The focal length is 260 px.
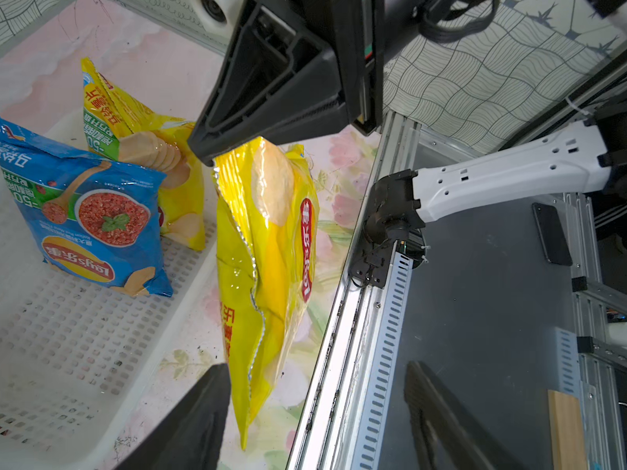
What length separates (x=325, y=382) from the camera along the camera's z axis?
1.375 ft

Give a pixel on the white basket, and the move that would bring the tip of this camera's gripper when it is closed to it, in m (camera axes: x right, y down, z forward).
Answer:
(48, 346), offset (-0.349, 0.089, 0.259)

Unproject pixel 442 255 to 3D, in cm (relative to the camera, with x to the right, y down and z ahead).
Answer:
(26.4, 3.9, 53.7)

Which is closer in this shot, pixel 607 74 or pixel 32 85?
pixel 607 74

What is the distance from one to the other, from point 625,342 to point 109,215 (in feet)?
3.087

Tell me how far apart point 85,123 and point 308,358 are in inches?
15.92

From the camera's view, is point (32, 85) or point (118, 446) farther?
point (32, 85)

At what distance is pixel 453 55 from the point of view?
1.628ft

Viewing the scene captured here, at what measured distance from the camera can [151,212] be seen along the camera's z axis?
292mm

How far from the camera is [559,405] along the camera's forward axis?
1.554 ft

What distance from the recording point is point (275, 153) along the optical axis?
0.458 feet

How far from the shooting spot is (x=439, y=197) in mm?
346

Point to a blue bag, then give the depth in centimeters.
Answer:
[84, 210], 26.4 centimeters

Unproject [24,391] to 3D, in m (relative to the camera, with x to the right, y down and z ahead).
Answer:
(-0.359, 0.183, 0.338)

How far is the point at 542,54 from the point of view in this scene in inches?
17.63

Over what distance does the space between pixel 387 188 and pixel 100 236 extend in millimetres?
362

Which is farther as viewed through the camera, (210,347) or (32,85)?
(32,85)

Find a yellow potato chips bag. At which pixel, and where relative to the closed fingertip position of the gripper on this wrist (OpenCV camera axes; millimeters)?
(268,252), offset (-25, -40, 43)

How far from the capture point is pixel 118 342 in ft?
1.224

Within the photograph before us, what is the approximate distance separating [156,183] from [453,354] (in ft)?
1.718
